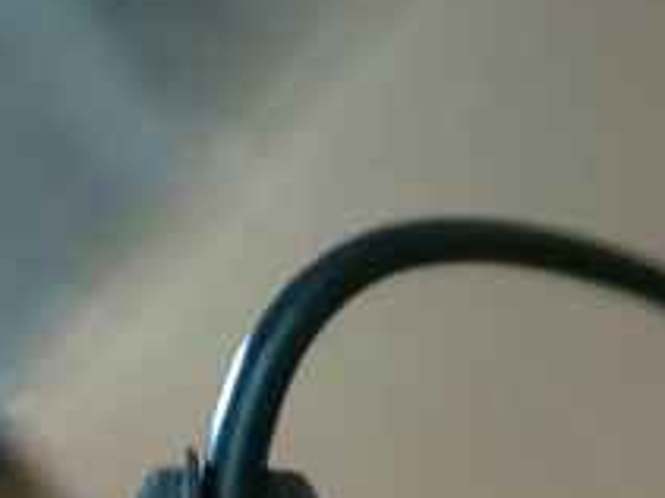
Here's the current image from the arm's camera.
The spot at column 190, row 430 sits 0.819 m from the camera.
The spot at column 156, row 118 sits 2.929 m from the camera.
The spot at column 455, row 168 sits 0.595 m from the camera.
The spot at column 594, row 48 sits 0.518 m from the camera.
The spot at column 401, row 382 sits 0.672 m from the camera.
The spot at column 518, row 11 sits 0.538 m from the camera.
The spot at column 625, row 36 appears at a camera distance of 0.507 m.
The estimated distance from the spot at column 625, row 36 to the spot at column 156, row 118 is 2.525 m.
